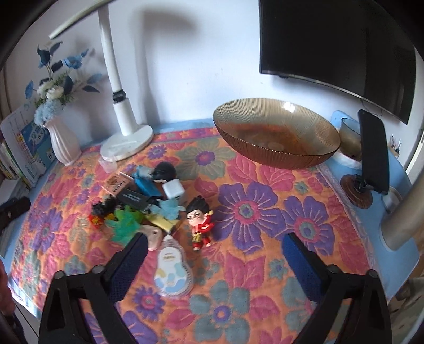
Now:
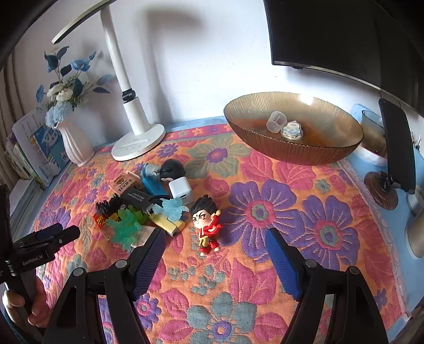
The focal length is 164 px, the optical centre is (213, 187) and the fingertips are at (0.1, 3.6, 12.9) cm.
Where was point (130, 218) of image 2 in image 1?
[129, 218]
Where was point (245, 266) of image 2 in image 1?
[237, 257]
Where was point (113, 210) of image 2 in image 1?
[109, 211]
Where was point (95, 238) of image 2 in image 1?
[91, 239]
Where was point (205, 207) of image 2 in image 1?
[199, 207]
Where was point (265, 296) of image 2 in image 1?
[256, 282]
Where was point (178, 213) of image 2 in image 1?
[175, 212]
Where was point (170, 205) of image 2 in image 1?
[167, 205]
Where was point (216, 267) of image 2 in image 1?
[211, 259]
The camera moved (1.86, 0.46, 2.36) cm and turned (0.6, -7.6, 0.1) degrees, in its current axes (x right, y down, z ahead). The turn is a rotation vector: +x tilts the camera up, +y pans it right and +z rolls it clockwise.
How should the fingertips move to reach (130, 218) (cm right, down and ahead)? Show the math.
Match in image 1: (129, 218)
Lens distortion: large, but it mostly cancels out here
With the camera's turn undone = (129, 218) rotated by (-0.6, 7.6, -0.1) degrees = (155, 218)
Disparity in x = 155 - 130 = 25 px
Pixels from centre = 155 - 213 = -58 px
Depth = (focal length * move right - pixels from centre * move ahead) / disparity = (164 * 1.86 - (-58) * 2.36) / 25 = (305.04 - (-136.88)) / 25 = 441.92 / 25 = 17.7 cm
Right of the camera: about -10.0 cm
Down from the camera: about 3.8 cm
From the fingertips = (right, down, depth) - fingertips = (-10.0, 3.8, 17.7) - (0.1, 3.6, 12.9) = (-10.1, 0.2, 4.8) cm
If I closed now, would that point be between the fingertips? no
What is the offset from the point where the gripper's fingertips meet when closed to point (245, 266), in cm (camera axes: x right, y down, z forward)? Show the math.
Match in image 1: (237, 257)
Lens distortion: too large to triangulate
Estimated depth: about 14.9 cm
Right of the camera: about 3.2 cm
Down from the camera: about 8.0 cm
From the fingertips = (right, down, depth) - fingertips = (3.2, 8.0, 14.9) - (0.1, 3.6, 12.9) = (3.1, 4.4, 2.0) cm
If I closed now, would that point be between the fingertips? no
